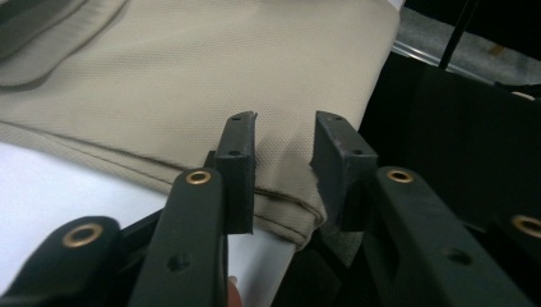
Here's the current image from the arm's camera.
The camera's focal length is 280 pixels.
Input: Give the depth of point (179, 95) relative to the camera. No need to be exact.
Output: 110 mm
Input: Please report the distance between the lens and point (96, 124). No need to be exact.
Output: 101 mm
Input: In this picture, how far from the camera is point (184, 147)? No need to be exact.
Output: 100 mm
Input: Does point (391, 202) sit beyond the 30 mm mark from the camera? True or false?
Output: true
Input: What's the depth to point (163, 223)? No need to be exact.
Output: 57 mm
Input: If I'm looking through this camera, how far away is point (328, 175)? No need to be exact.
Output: 85 mm
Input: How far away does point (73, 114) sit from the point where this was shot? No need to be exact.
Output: 102 mm
